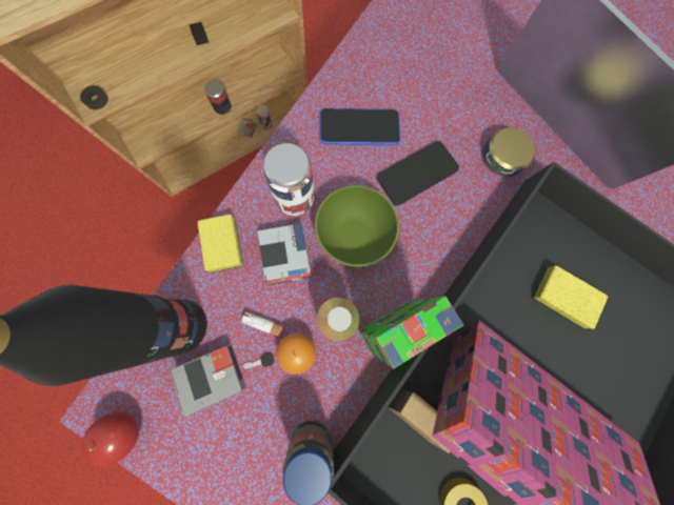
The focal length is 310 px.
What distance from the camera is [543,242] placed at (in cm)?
55.7

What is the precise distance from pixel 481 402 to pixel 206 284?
437mm

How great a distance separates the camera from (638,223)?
49.4 cm

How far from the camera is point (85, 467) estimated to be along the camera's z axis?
1.250 m

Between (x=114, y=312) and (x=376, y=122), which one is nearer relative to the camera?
(x=114, y=312)

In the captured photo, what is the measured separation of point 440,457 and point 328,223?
409mm

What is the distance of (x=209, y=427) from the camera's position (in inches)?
18.71

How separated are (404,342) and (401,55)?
0.579 m

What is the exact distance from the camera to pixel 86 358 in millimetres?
263

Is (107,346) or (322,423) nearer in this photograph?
(107,346)

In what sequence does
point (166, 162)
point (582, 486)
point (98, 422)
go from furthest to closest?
point (166, 162) → point (98, 422) → point (582, 486)

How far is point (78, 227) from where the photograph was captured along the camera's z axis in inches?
56.98

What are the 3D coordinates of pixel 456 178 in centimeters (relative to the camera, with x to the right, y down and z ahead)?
(22.3, -13.9, 57.9)

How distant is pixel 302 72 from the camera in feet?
4.267

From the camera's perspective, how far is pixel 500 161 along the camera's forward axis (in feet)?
1.810

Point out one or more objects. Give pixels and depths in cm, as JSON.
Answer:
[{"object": "laptop", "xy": [597, 86], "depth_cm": 48.9}, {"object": "can", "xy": [509, 152], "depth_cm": 55.5}, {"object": "sponge", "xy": [220, 243], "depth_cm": 50.5}, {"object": "jar", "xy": [290, 178], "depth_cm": 42.6}]

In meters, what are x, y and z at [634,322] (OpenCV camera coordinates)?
(0.513, 0.121, 0.534)

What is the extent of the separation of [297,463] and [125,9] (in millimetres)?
1258
